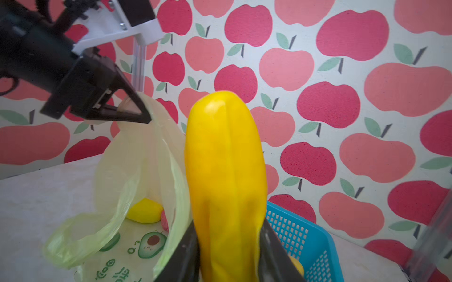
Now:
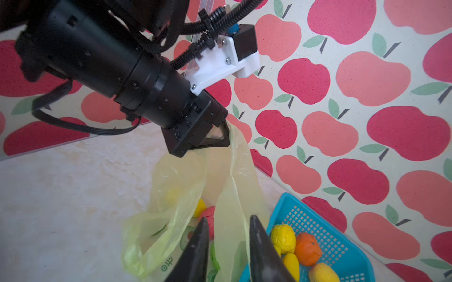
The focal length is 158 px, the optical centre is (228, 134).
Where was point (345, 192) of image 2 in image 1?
[302, 179]
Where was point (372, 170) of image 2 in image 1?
[316, 148]
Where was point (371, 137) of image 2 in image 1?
[304, 117]
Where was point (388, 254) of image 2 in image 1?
[362, 235]
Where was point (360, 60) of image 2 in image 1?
[273, 55]
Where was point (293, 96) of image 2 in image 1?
hidden
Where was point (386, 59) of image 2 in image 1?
[291, 50]
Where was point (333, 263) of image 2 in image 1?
[300, 254]
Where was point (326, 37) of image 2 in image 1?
[243, 44]
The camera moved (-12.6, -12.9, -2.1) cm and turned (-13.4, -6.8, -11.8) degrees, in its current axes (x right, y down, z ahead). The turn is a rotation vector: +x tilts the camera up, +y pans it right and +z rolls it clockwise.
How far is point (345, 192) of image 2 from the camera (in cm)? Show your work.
In image 1: (302, 179)
Lens distortion: small
Corrected for the turn = (302, 179) rotated by (13.4, 6.8, 11.8) degrees = (314, 159)
Disparity in y = 159 - 192 = -33 px
Pixels from centre = 159 - 134 = 25 px
Depth = (focal length · move down - pixels from centre · move ahead) / disparity = (158 · (-12.9) - 25 · (-2.1)) / (-33) = (-2038.2 - (-52.5)) / (-33) = -1985.7 / (-33) = 60.2 cm
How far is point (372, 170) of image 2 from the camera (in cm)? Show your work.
In image 1: (316, 148)
Lens distortion: small
Corrected for the turn = (316, 148) rotated by (13.4, 6.8, 11.8) degrees = (340, 132)
Disparity in y = 132 - 170 = -38 px
Pixels from centre = 132 - 134 = -2 px
Depth = (focal length · move down - pixels from centre · move ahead) / disparity = (158 · (-12.9) - (-2) · (-2.1)) / (-38) = (-2038.2 - 4.2) / (-38) = -2042.4 / (-38) = 53.7 cm
